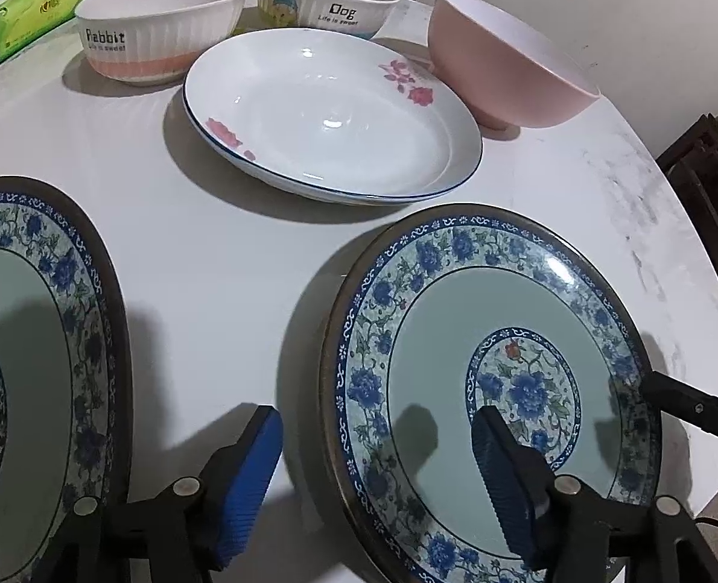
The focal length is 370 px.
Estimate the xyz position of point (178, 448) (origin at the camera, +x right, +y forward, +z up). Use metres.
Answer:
(-0.062, 0.107, -0.052)

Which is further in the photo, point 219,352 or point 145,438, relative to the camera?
point 219,352

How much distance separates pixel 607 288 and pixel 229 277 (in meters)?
0.206

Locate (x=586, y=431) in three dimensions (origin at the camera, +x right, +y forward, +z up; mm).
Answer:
(117, 155, -71)

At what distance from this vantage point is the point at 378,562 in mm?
89

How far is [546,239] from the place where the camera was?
0.190m

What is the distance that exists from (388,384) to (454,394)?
0.031m

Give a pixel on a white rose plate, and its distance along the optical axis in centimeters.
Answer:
(333, 111), 21.6 centimeters

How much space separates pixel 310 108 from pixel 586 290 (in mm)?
200

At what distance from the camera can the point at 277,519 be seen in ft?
0.348

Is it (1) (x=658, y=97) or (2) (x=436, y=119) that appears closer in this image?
(2) (x=436, y=119)

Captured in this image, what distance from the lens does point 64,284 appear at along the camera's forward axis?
0.354 ft

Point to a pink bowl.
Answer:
(508, 64)

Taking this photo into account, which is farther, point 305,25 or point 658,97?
point 658,97

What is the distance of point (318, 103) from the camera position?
215 millimetres

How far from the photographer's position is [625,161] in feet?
1.320

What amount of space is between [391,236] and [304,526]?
0.115 meters

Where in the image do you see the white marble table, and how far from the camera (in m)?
(236,281), 0.144 m

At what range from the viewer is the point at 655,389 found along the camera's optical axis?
0.149m

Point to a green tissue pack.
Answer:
(31, 9)

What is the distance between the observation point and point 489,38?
7.34 inches
